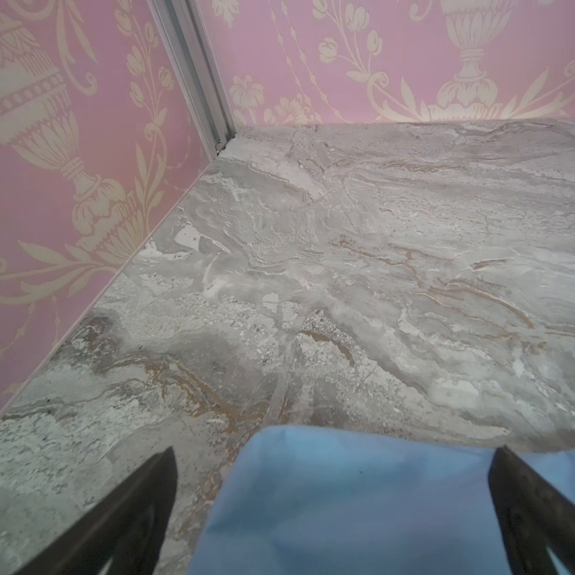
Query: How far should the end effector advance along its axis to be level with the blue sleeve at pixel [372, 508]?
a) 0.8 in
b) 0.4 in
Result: b
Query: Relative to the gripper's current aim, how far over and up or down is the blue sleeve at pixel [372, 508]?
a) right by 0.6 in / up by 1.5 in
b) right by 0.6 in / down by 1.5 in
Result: b
